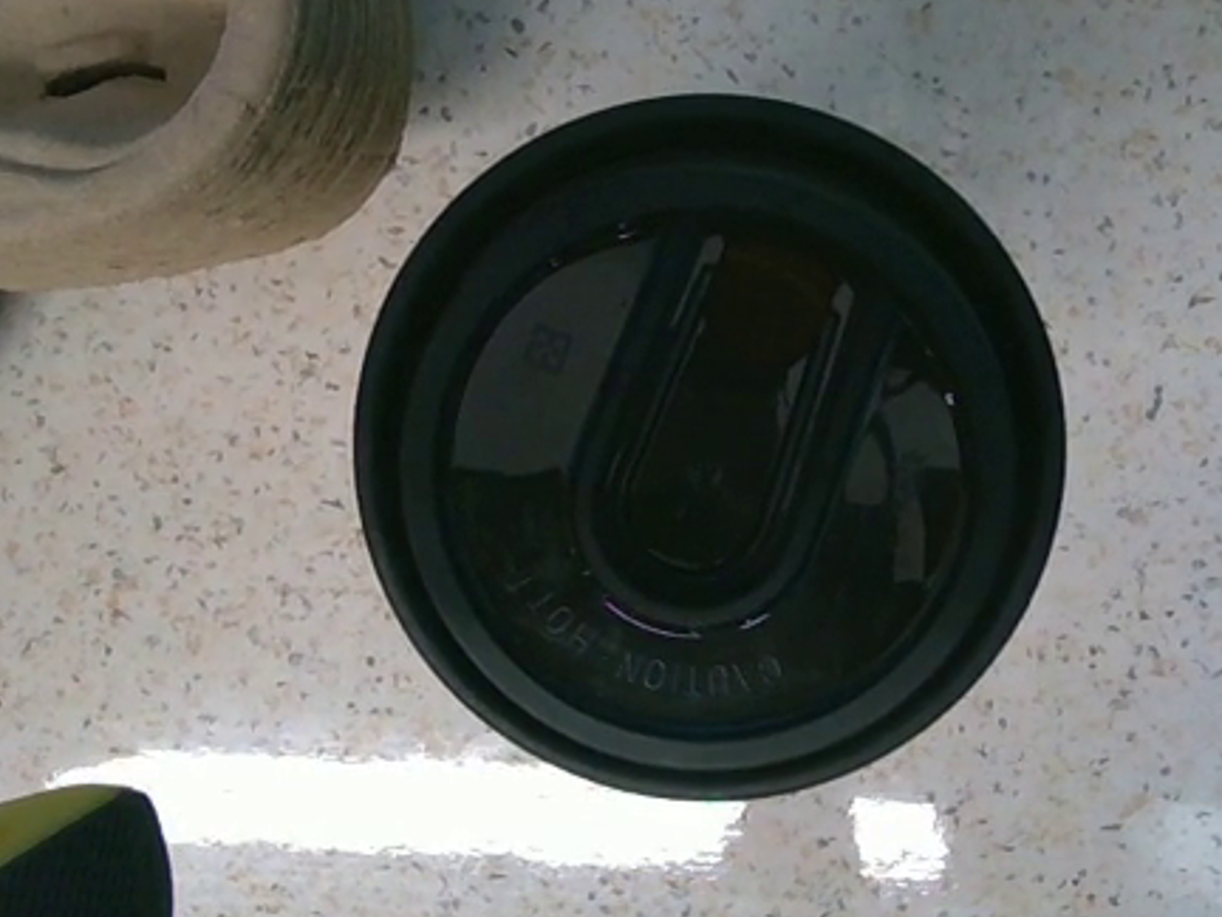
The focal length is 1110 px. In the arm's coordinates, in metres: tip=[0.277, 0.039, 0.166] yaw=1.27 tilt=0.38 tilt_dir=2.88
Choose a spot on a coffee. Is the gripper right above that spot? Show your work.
Coffee: pixel (708, 445)
Where the gripper would land: (703, 689)
Gap right in the picture ≈ 0.000 m
Gap up in the picture ≈ 0.029 m
Picture right, in the arm's axes = (cos(yaw), sin(yaw)) = (cos(1.27), sin(1.27)) = (0.296, 0.955)
Picture up, in the arm's axes = (-sin(yaw), cos(yaw)) = (-0.955, 0.296)
Move = gap right × picture right + gap up × picture up = 0.000 × (0.296, 0.955) + 0.029 × (-0.955, 0.296) = (-0.028, 0.009) m
New position = tip + move = (0.277, 0.039) + (-0.028, 0.009) = (0.249, 0.048) m
Length of the move = √((-0.028)² + 0.009²) = 0.029 m
Lined up (within 0.02 m)? 0.029 ≥ 0.02, so no
